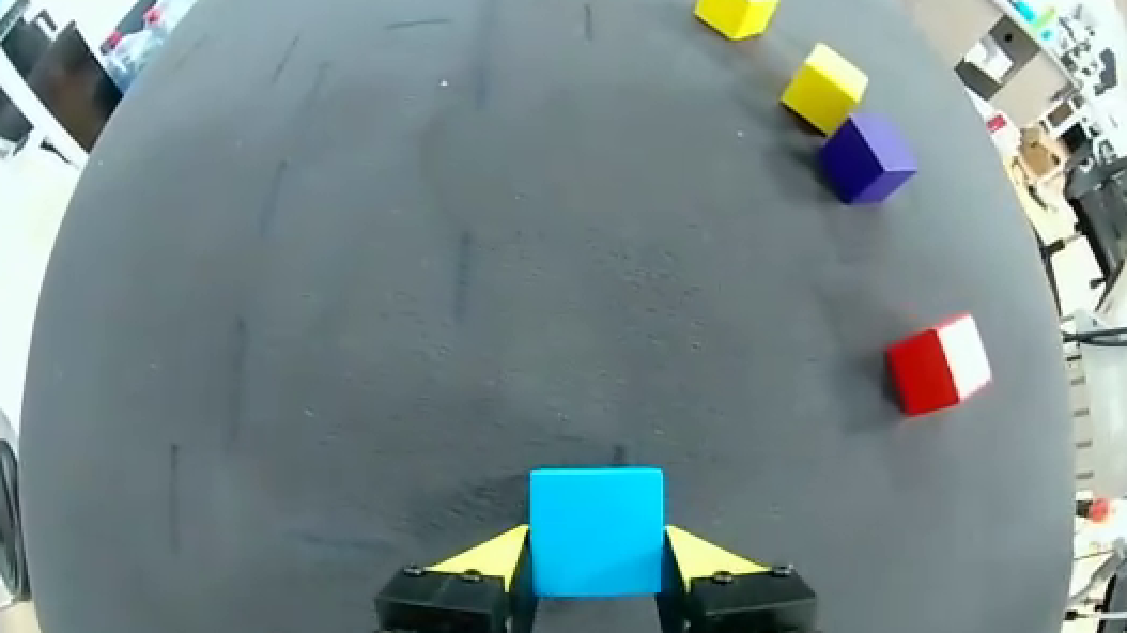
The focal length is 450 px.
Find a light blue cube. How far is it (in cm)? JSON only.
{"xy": [597, 529], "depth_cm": 9.7}
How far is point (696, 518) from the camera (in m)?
0.131
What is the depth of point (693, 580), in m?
0.080
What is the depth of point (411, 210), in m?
0.143
